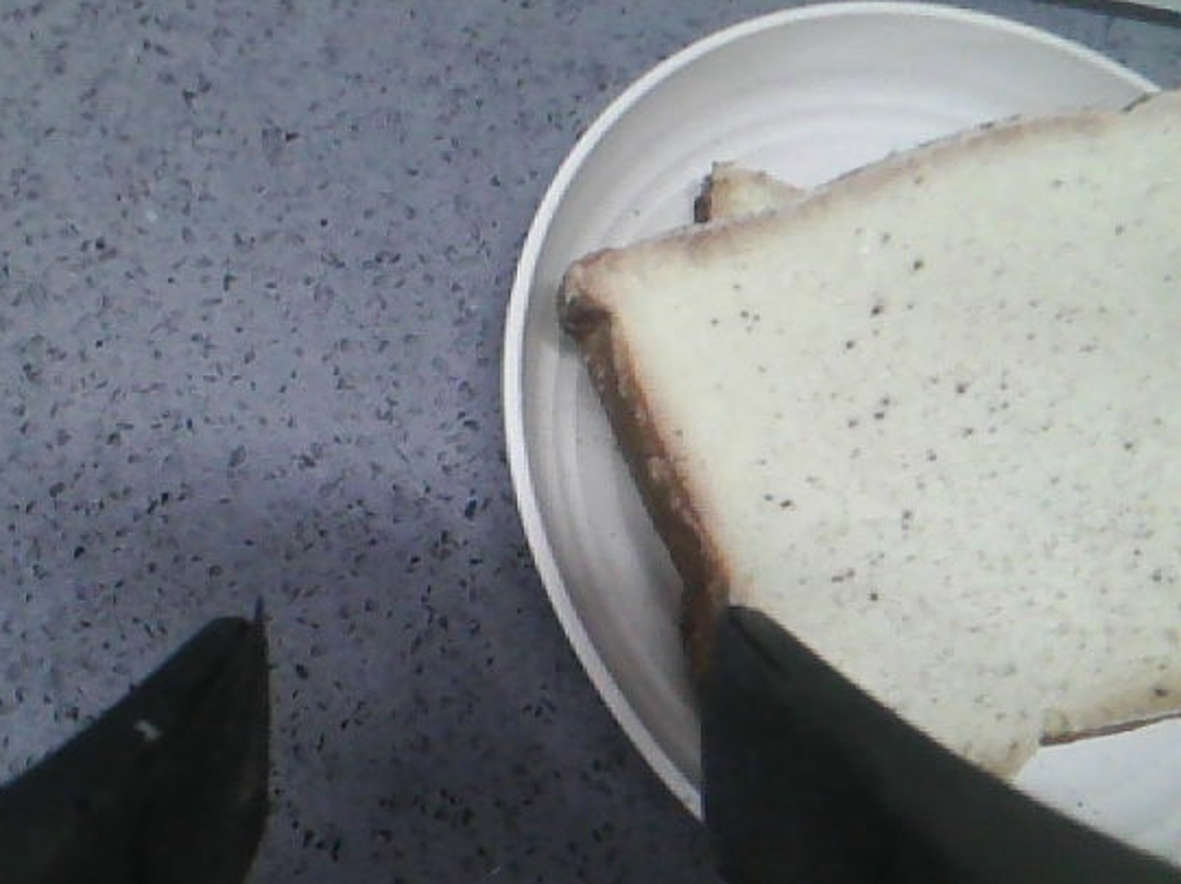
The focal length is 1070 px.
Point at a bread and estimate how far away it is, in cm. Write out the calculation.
Position in the image: (891, 387)
Edges: (859, 172), (1043, 739)
Size in the image = √((1043 − 859)² + (739 − 172)²) = 596 px
Real size ≈ 10.0 cm
Depth = focal length × real size / size in the image = 1070 × 10.0 / 596 = 18.0 cm
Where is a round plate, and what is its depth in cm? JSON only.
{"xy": [810, 92], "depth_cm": 24.2}
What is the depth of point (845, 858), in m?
0.085
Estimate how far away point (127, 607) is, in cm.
19.1
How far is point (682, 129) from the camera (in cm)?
23.0
